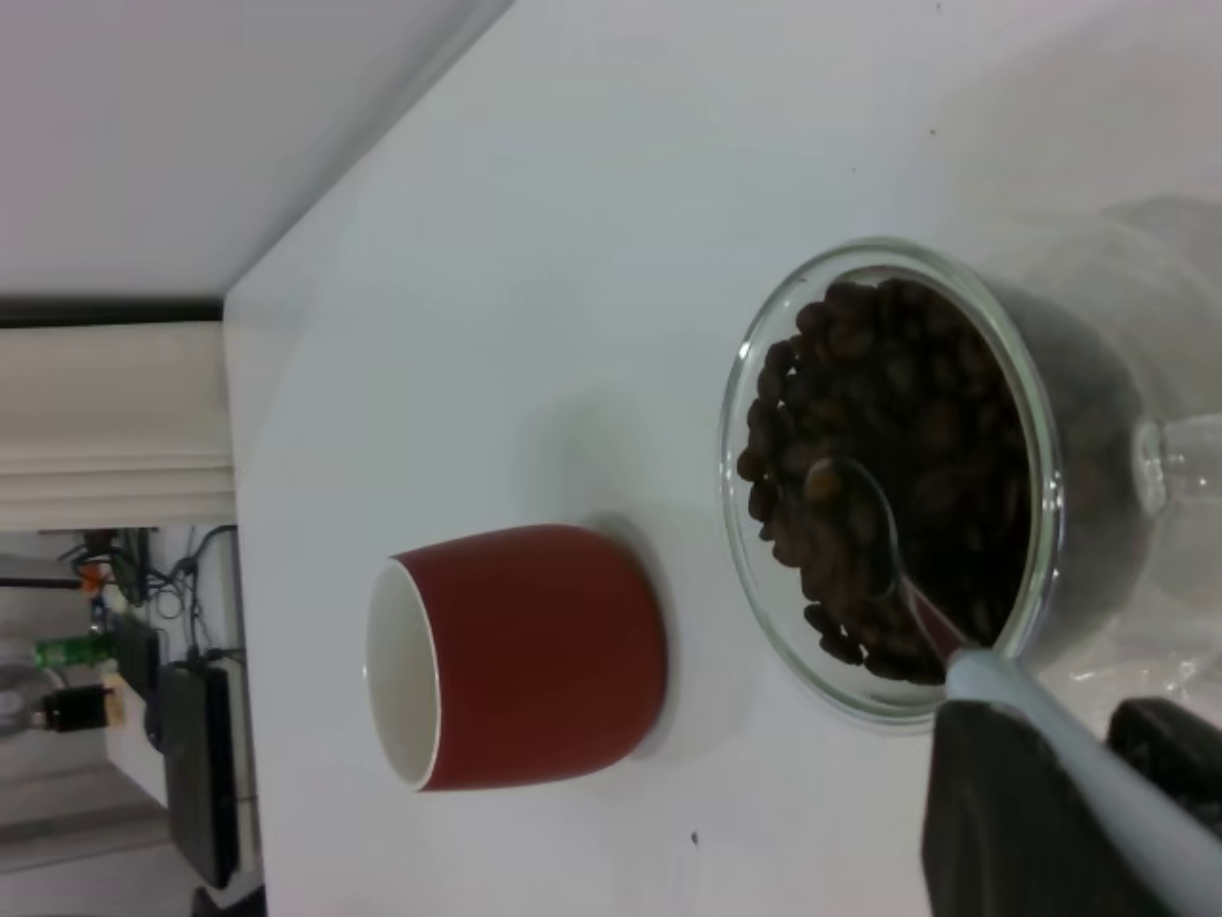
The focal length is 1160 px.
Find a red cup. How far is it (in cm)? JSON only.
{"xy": [516, 640], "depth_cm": 37.6}
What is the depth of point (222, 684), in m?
1.375
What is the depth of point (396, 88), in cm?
57.7
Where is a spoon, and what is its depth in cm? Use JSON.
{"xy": [1156, 835], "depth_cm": 11.3}
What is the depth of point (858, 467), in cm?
21.6
